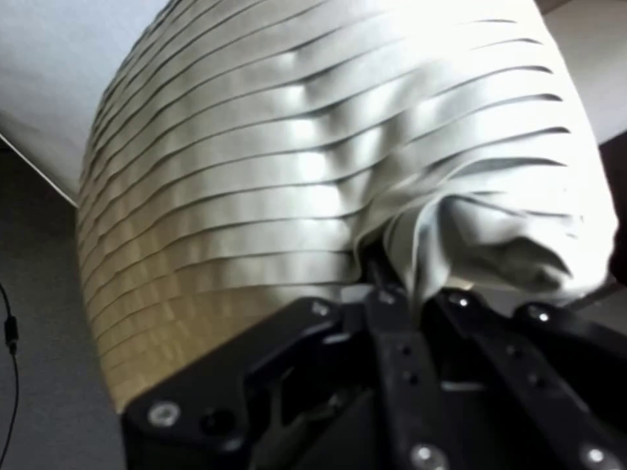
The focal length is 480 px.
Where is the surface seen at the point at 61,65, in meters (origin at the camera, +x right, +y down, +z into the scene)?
(-0.270, -0.182, 0.506)

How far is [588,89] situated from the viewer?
2.025 feet

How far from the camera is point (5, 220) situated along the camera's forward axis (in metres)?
1.062

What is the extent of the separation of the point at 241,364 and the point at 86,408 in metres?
1.626

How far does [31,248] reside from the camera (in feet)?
3.670

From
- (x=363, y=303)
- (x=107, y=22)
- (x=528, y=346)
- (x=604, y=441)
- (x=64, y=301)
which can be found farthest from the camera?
(x=64, y=301)

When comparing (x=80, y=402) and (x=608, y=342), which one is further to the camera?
(x=80, y=402)

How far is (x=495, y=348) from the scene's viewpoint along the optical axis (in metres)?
0.100

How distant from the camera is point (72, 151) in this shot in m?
0.566

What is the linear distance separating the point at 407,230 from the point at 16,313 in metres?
1.340

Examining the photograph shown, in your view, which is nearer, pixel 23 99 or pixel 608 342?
pixel 608 342

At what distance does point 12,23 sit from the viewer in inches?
18.50

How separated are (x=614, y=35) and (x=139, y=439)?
68.2 cm

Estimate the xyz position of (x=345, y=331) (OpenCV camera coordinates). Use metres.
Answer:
(0.008, 0.025, 0.121)

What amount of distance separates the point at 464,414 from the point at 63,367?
1505 millimetres

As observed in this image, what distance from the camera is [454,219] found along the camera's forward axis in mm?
135

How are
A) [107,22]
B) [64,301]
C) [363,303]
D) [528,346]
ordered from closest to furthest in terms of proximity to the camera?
[528,346]
[363,303]
[107,22]
[64,301]

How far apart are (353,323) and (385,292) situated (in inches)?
0.54

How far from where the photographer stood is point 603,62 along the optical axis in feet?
1.957

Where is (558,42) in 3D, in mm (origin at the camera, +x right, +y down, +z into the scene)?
(285, -226, 569)

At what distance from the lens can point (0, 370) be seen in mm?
1289

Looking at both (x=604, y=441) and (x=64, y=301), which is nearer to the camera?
(x=604, y=441)

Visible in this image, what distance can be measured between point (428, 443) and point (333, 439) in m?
0.018
